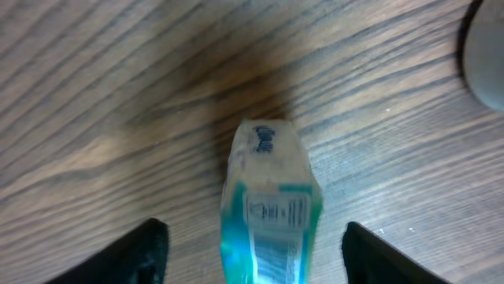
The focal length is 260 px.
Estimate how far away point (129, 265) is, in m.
0.071
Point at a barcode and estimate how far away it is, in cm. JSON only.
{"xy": [277, 252], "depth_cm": 7.6}
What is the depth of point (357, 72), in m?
0.108
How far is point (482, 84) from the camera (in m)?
0.104
